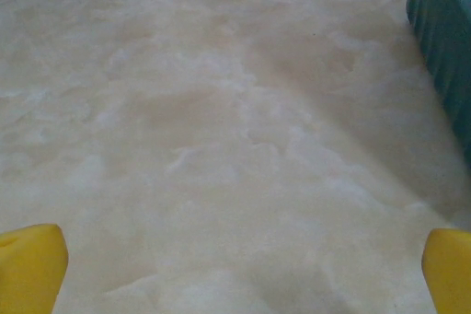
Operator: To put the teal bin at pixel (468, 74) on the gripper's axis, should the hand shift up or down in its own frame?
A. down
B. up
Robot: B
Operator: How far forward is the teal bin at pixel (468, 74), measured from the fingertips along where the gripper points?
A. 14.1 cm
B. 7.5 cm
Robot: B
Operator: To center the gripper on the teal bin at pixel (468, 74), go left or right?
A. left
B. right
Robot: B
